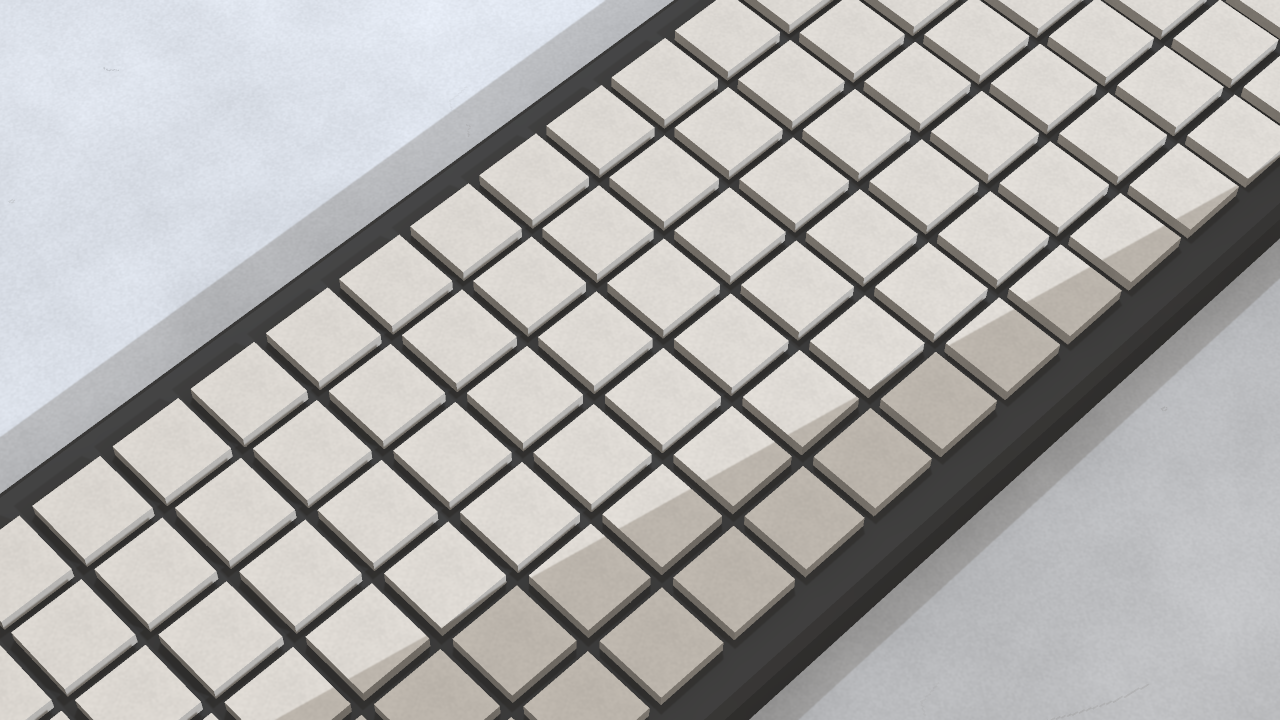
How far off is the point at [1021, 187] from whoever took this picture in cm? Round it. 52
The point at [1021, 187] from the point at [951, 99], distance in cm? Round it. 3
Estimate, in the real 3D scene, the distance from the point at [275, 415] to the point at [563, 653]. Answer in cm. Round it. 8
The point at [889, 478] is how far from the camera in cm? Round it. 48
